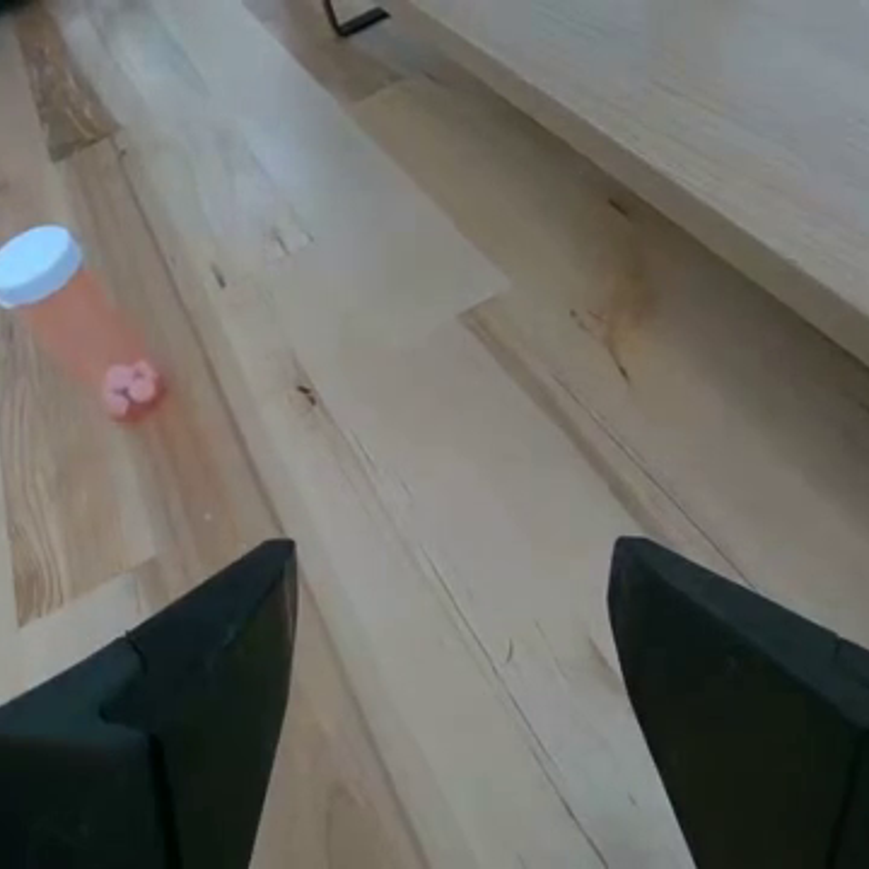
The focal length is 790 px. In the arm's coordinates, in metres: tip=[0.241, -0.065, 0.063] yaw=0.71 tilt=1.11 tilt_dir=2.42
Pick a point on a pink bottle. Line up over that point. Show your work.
Pink bottle: pixel (66, 317)
Going straight down, the gripper lands at: (538, 751)
Error right in the picture: about -0.116 m
Error up in the picture: about 0.121 m
Picture right, in the arm's axes = (cos(yaw), sin(yaw)) = (cos(0.71), sin(0.71)) = (0.758, 0.652)
Picture up, in the arm's axes = (-sin(yaw), cos(yaw)) = (-0.652, 0.758)
Move = error right * picture right + error up * picture up = -0.116 * (0.758, 0.652) + 0.121 * (-0.652, 0.758) = (-0.167, 0.016) m
New position = tip + move = (0.241, -0.065) + (-0.167, 0.016) = (0.074, -0.049) m
Length of the move = sqrt((-0.167)^2 + 0.016^2) = 0.168 m
Lined up before moving (within 0.02 m)? 0.168 >= 0.02, so no
